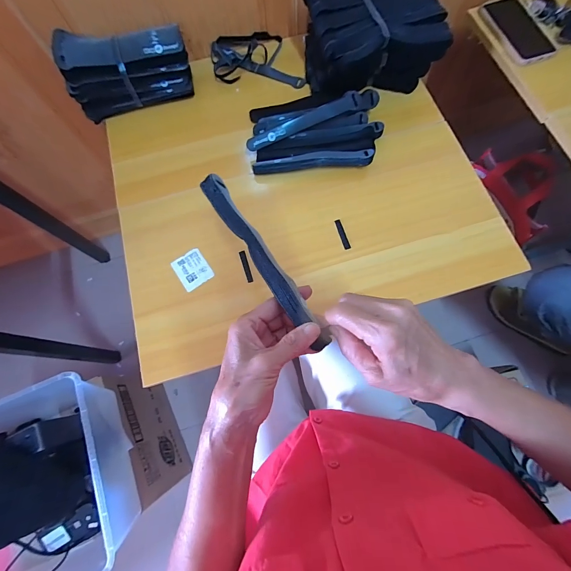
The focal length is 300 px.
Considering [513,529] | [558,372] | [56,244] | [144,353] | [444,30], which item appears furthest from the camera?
[56,244]

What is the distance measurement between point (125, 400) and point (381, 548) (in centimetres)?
64.9

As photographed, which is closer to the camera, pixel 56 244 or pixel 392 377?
pixel 392 377

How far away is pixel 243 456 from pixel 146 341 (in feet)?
0.84

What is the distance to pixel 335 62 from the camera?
0.48m

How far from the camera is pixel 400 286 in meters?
0.45

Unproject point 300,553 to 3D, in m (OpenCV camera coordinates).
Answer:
(0.011, 0.196, 0.220)

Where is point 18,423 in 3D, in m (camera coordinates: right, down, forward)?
(-0.530, 0.274, 0.598)

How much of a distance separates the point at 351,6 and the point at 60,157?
70.9cm

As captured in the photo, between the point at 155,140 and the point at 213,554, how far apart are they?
2.089 feet

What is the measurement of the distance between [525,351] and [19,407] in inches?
49.84

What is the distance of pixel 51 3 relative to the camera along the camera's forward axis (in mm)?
478

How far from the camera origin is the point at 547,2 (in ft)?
1.95

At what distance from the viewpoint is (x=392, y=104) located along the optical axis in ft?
1.88

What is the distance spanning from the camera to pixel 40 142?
67.9cm

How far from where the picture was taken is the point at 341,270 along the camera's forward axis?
46.1 cm

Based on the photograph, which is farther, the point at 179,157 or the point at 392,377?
the point at 179,157

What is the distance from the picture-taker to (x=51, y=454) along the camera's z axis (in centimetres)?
49.5

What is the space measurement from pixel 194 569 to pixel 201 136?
64.3cm

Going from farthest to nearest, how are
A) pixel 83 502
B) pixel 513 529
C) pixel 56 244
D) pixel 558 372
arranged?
pixel 56 244, pixel 558 372, pixel 83 502, pixel 513 529

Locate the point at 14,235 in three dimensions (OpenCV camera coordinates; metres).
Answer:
(-0.890, -0.164, 0.987)

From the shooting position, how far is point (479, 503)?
23.1cm

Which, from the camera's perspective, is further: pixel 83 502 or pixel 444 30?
pixel 83 502
